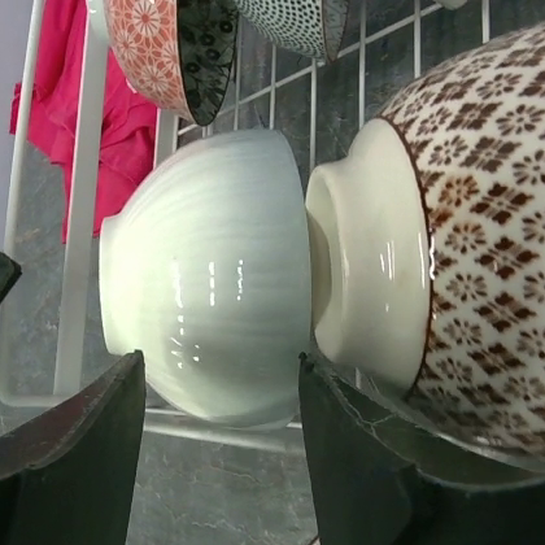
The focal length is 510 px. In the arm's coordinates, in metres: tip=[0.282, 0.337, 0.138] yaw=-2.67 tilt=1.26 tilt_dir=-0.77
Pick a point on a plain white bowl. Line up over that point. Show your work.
Plain white bowl: pixel (206, 282)
Where the gripper would land: (232, 371)
Offset right in the image ≈ 0.002 m
Offset up in the image ≈ 0.025 m
Image right, in the arm's axes = (cos(yaw), sin(yaw)) = (cos(-2.67), sin(-2.67)) = (-0.891, -0.454)
Image up, in the arm's axes = (-sin(yaw), cos(yaw)) = (0.454, -0.891)
Move = offset right · image right + offset up · image up = 0.002 · (-0.891, -0.454) + 0.025 · (0.454, -0.891) = (0.010, -0.023) m
Goal = tip + move = (0.282, 0.337) + (0.010, -0.023) = (0.292, 0.314) m
Distance to move = √(0.010² + (-0.023)²) = 0.025 m
Lined up already (within 0.02 m)? 0.025 ≥ 0.02, so no
